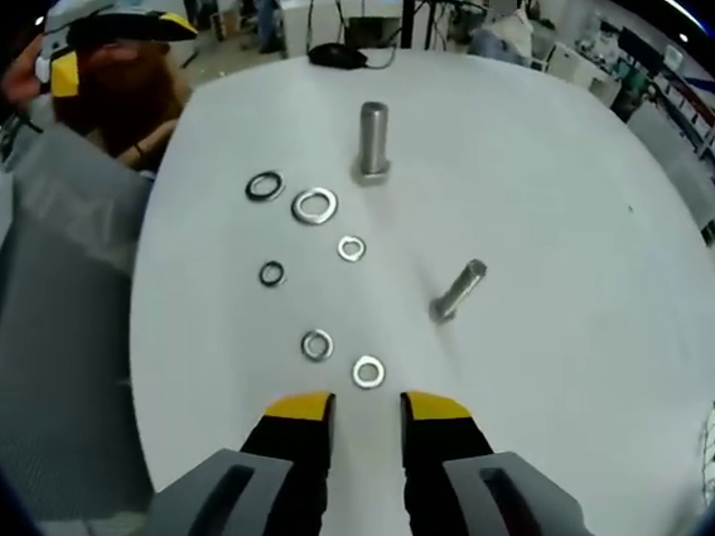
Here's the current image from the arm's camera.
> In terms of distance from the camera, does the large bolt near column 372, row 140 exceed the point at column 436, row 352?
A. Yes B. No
A.
